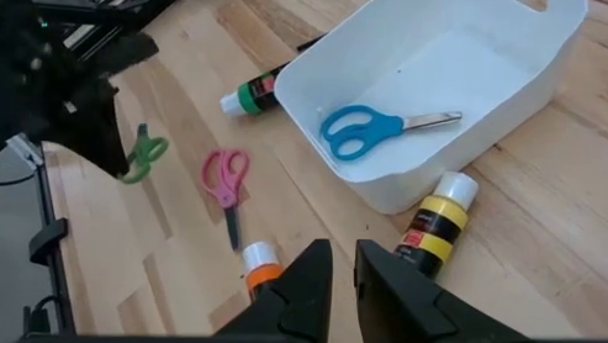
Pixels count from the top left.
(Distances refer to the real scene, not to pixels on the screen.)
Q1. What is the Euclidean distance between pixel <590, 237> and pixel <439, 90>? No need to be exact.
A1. 17cm.

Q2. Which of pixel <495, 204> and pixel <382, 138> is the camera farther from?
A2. Pixel <382, 138>.

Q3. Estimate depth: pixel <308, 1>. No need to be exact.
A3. 50cm.

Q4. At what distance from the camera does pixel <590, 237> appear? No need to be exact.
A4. 26cm.

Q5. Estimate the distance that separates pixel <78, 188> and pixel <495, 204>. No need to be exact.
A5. 49cm.

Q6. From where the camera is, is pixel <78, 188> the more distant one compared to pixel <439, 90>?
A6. Yes.

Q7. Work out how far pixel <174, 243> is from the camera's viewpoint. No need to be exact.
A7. 41cm.

